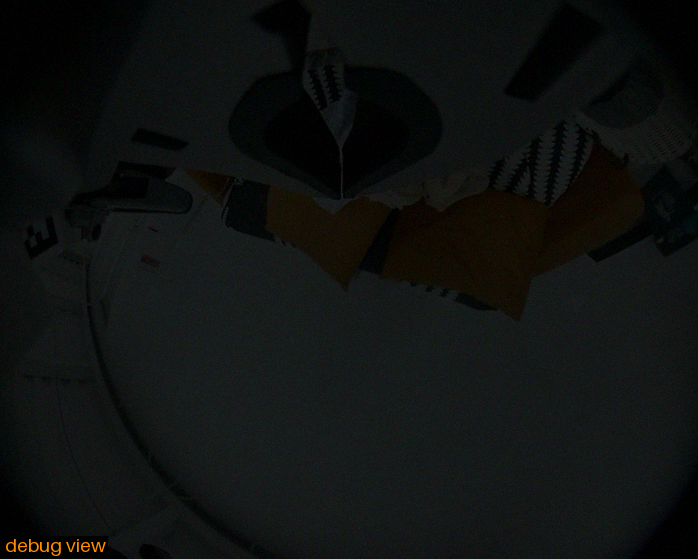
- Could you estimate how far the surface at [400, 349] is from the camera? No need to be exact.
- ~65 cm
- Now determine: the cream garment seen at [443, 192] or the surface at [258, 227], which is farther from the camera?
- the surface at [258, 227]
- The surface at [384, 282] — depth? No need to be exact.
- ~73 cm
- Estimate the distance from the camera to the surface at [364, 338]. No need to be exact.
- ~68 cm
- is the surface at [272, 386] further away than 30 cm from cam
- yes
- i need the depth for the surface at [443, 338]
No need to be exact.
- ~63 cm
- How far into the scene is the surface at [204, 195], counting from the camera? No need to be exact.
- ~111 cm
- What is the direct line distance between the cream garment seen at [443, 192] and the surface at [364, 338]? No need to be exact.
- ~57 cm
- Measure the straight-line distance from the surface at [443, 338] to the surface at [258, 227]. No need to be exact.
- ~104 cm
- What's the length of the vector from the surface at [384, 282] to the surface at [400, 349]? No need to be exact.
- ~28 cm
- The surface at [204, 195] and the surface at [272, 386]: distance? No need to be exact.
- ~151 cm
